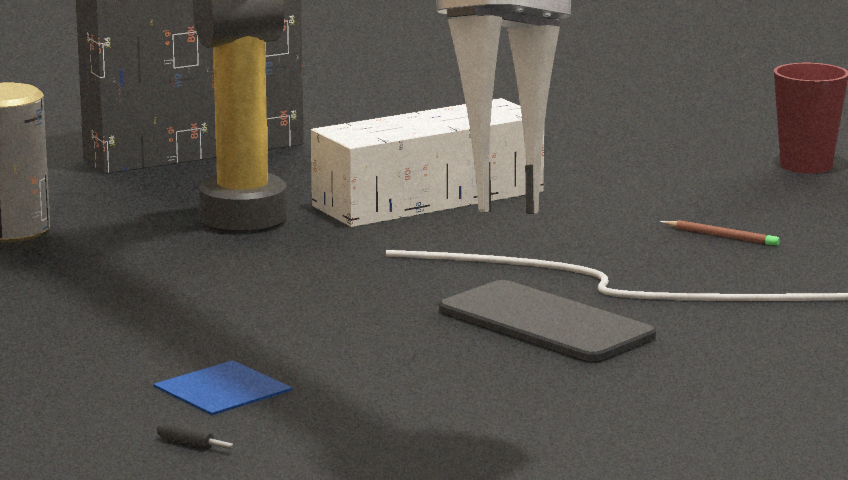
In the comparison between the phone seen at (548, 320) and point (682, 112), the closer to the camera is the phone seen at (548, 320).
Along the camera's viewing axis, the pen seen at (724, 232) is 1.99 m out.
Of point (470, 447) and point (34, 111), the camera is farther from point (34, 111).
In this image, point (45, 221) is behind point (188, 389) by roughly 0.33 m.
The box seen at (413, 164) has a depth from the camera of 2.04 m.
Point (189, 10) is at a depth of 2.16 m.
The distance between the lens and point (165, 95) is 2.18 m.
